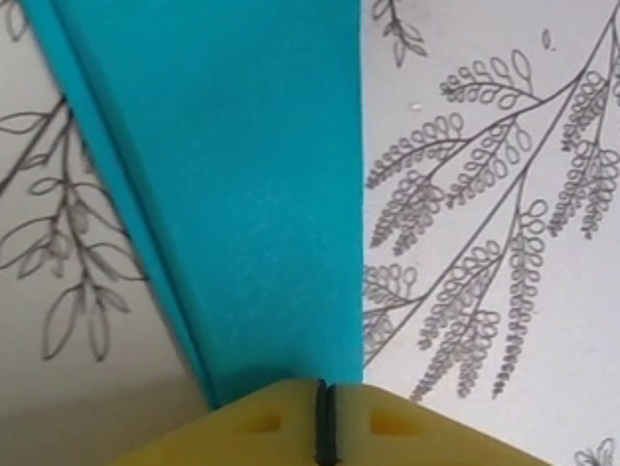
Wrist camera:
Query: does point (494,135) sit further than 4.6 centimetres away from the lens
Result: Yes
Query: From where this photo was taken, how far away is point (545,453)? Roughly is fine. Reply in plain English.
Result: The estimated depth of point (545,453) from the camera is 12 centimetres.
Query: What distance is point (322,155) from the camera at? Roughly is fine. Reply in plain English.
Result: Along the camera's viewing axis, point (322,155) is 10 centimetres out.
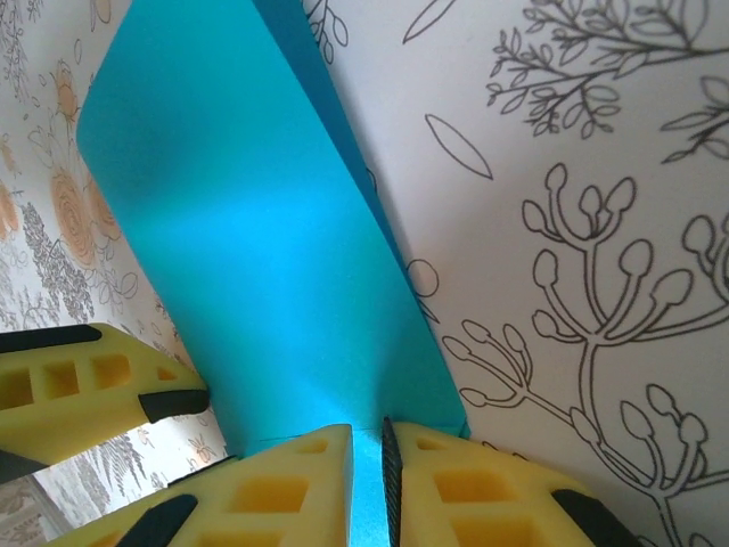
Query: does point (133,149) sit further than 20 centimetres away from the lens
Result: No
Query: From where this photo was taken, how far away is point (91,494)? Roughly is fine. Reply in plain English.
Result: The estimated depth of point (91,494) from the camera is 34 centimetres.
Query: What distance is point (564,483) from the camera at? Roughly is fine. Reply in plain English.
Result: Along the camera's viewing axis, point (564,483) is 6 centimetres out.
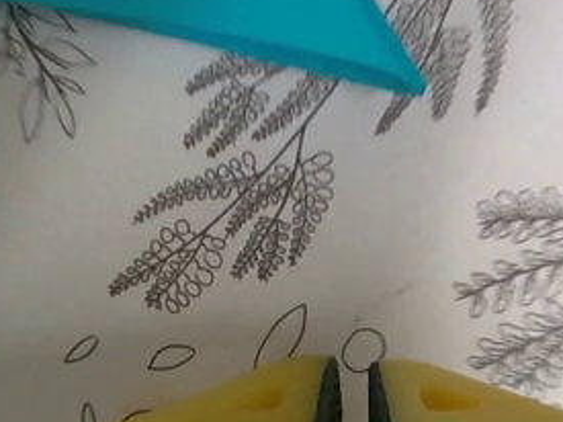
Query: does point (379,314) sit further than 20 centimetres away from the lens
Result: No
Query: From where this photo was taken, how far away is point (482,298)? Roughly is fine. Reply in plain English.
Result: The estimated depth of point (482,298) from the camera is 11 centimetres.
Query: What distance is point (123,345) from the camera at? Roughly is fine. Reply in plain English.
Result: Along the camera's viewing axis, point (123,345) is 11 centimetres out.
